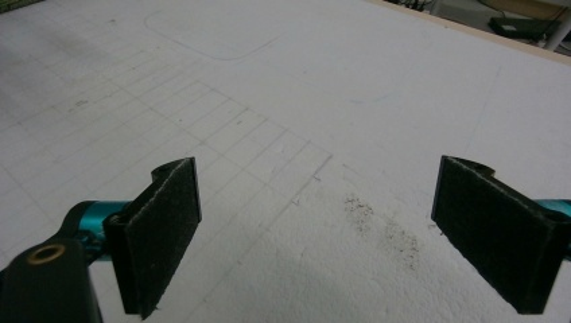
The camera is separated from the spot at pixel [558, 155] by 8.3 in.
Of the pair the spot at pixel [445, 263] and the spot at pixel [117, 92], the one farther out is the spot at pixel [117, 92].
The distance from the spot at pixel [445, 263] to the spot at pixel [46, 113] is 11.3 in.
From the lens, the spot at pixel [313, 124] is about 8.8 in away.
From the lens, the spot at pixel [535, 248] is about 2.5 in away.
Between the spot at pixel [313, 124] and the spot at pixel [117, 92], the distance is 6.4 in.
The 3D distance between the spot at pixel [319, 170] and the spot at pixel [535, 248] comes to 5.3 in.
